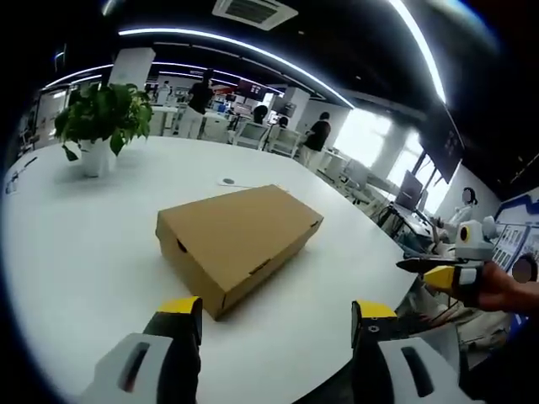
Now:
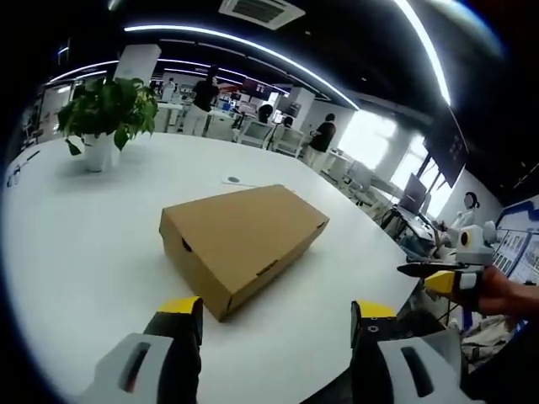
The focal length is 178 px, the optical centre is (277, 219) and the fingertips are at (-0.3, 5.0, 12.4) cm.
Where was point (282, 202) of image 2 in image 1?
[276, 202]
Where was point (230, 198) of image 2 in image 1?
[224, 199]
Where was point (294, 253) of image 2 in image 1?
[289, 252]
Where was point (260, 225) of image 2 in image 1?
[253, 225]
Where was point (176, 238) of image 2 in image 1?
[172, 240]
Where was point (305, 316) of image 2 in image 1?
[301, 315]
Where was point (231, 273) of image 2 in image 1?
[224, 272]
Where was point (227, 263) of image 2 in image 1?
[221, 263]
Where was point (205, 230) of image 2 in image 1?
[200, 231]
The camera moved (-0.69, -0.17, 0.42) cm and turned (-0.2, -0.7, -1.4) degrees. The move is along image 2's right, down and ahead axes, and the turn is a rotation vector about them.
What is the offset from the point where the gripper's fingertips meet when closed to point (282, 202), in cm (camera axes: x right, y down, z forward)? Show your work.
Same point in image 1: (276, 202)
Lens distortion: small
Corrected for the turn = (276, 202) rotated by (0.2, 0.7, 1.4) degrees = (279, 201)
Shift in x = 279 - 282 = -3 px, too small to triangulate
Depth ≈ 36.0 cm
Right of the camera = (x - centre x) · depth / focal length = (282 - 277) · 36.0 / 178 = 1.0 cm
Down from the camera = (y - centre y) · depth / focal length = (202 - 219) · 36.0 / 178 = -3.4 cm
From the fingertips = (right, down, depth) - fingertips = (1.0, -3.4, 36.0) - (-0.3, 5.0, 12.4) = (1.3, -8.4, 23.6) cm
Between the fingers? no
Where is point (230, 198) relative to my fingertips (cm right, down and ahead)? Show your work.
Same point in image 1: (224, 199)
Lens distortion: small
Corrected for the turn = (224, 199) rotated by (0.2, 0.7, 1.4) degrees = (227, 197)
Shift in x = 227 - 230 = -3 px, too small to triangulate
Depth ≈ 29.8 cm
Right of the camera ≈ -8.2 cm
Down from the camera ≈ -3.7 cm
From the fingertips = (right, down, depth) - fingertips = (-8.2, -3.7, 29.8) - (-0.3, 5.0, 12.4) = (-7.9, -8.7, 17.4) cm
Between the fingers? no
